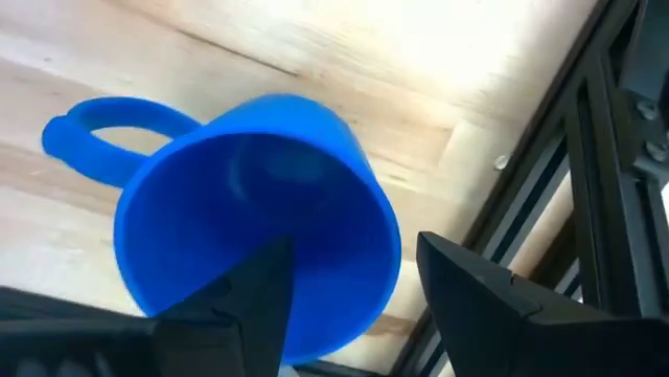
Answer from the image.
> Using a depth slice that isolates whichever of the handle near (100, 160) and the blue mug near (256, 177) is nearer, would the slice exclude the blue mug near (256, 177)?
yes
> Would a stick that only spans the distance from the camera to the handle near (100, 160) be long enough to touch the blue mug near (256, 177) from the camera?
no
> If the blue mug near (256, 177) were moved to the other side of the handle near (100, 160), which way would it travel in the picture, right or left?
left
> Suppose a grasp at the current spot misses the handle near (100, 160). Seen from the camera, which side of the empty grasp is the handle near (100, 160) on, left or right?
left
